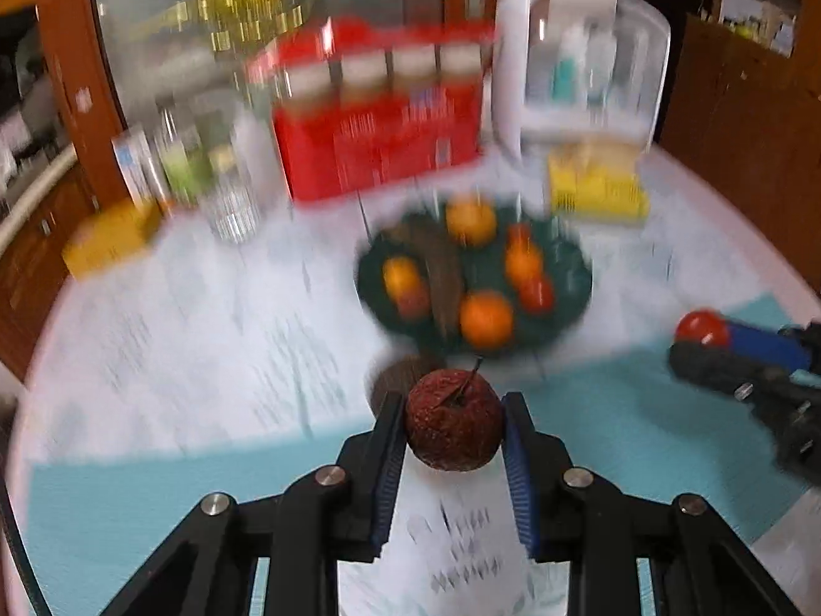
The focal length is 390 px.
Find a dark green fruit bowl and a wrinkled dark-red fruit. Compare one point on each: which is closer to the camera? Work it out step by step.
Dark green fruit bowl: at (566, 284), depth ≈ 37.9 cm
Wrinkled dark-red fruit: at (453, 428), depth ≈ 10.5 cm
Depths: 10.5 < 37.9
Answer: wrinkled dark-red fruit
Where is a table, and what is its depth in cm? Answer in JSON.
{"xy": [198, 334], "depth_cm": 35.4}
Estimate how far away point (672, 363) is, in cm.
13.9
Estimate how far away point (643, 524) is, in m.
0.063
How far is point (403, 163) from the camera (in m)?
0.503
